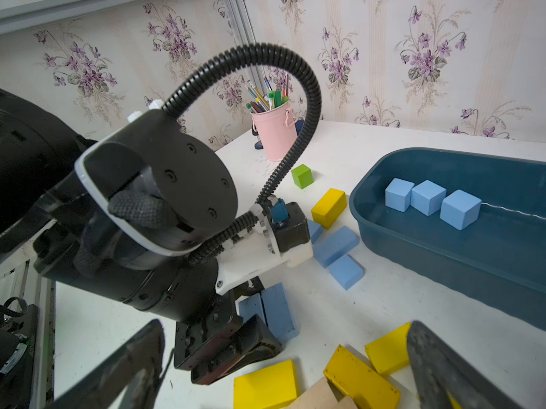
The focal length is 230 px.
the point at (x=96, y=115) depth (from camera) = 593 millimeters
the point at (x=307, y=165)–the point at (x=19, y=324) distance = 561 millimeters
range the point at (x=33, y=70) to the point at (x=121, y=324) = 531 millimeters
est. distance the point at (x=308, y=29) to the point at (x=497, y=208) = 568 millimeters
